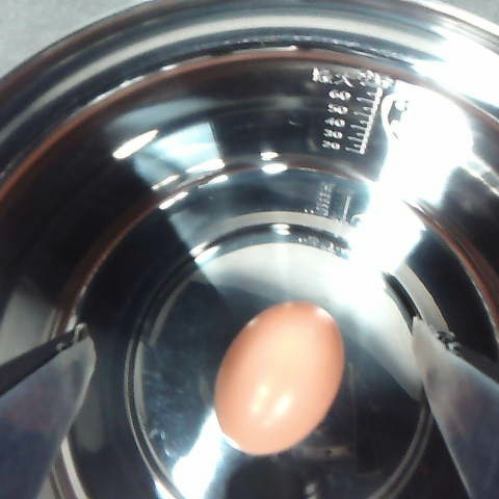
I'd like to know the width of the brown egg at x=280, y=376.
A. 2 centimetres B. 4 centimetres
Answer:
B. 4 centimetres
